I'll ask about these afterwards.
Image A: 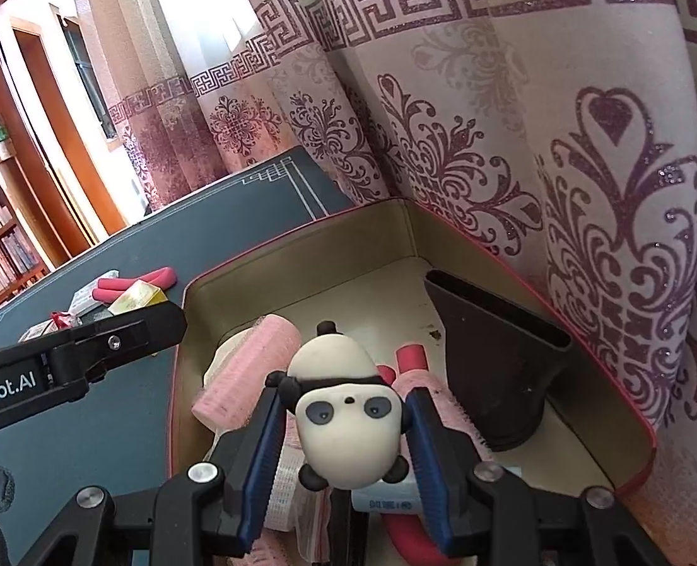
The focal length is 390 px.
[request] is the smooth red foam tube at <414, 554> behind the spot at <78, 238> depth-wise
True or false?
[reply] false
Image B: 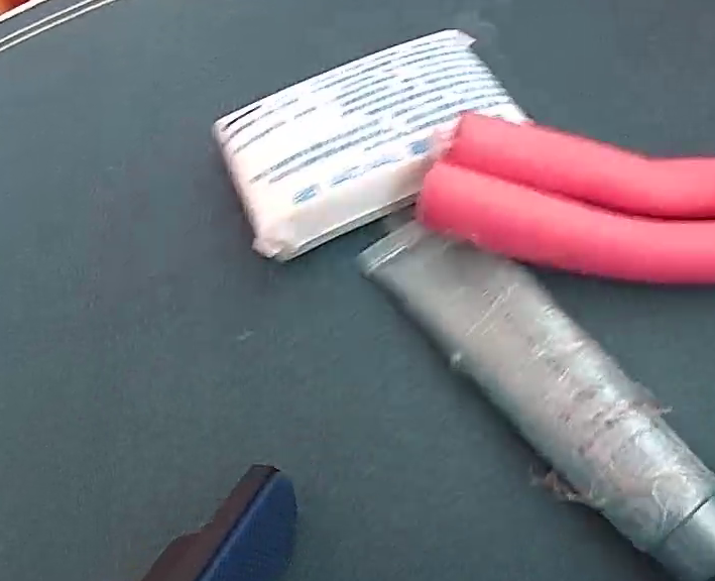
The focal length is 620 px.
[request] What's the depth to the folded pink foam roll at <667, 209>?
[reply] roughly 4.9 in
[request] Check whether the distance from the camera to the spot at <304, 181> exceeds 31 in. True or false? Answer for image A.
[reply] false
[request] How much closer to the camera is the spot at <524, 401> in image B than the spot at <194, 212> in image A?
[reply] 16.9 in
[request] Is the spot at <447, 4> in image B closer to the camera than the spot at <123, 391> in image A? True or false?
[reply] true
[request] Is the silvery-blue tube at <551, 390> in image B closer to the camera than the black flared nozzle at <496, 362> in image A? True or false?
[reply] true
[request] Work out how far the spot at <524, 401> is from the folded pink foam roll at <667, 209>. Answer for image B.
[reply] roughly 2.2 in
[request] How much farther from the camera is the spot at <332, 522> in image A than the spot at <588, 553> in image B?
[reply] 1.0 in
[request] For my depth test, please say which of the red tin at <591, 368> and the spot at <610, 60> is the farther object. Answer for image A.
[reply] the red tin at <591, 368>
